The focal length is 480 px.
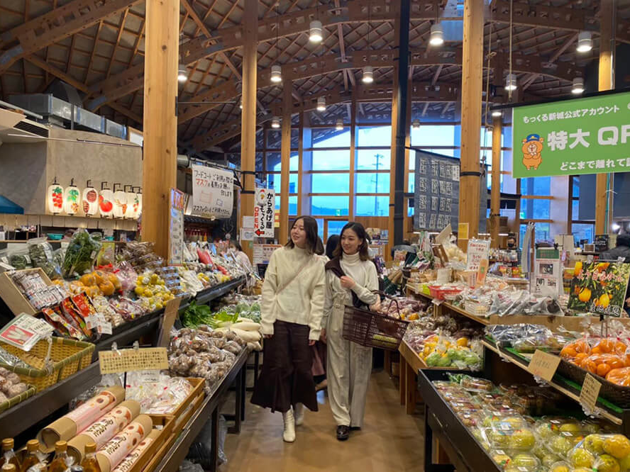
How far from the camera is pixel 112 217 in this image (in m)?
10.7

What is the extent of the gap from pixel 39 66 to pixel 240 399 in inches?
410

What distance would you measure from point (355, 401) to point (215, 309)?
232cm

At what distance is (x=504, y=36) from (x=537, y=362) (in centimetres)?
1565

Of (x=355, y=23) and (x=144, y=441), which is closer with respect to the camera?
(x=144, y=441)

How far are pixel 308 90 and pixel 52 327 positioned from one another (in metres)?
19.0

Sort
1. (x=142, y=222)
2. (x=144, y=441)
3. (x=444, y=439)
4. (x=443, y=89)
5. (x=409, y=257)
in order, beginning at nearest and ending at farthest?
(x=144, y=441) < (x=444, y=439) < (x=142, y=222) < (x=409, y=257) < (x=443, y=89)

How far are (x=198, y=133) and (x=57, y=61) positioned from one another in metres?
8.99

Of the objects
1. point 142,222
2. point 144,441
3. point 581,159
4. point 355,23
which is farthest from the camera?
point 355,23

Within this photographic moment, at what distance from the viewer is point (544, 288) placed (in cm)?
314

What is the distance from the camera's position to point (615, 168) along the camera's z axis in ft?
10.6

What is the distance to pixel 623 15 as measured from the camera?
45.3ft

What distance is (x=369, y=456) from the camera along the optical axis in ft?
11.2

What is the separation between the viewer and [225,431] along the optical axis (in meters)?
3.57

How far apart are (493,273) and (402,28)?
694cm

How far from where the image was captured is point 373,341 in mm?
3485

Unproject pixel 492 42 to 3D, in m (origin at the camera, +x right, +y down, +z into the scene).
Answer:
(5.71, -6.21, 15.55)

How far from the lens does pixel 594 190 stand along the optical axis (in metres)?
18.3

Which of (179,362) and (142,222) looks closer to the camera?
(179,362)

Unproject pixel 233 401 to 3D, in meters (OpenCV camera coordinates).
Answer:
(-0.77, 1.56, 4.51)

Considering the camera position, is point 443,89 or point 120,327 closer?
point 120,327

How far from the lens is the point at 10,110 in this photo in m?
9.15

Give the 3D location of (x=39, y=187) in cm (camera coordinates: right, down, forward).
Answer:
(-605, -107, 1043)
